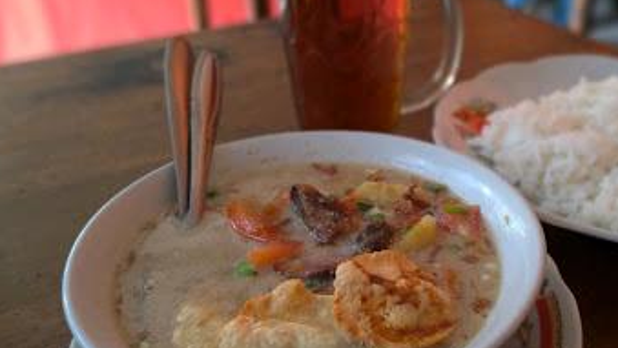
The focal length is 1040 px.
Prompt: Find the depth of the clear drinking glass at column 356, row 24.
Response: 52.0 cm

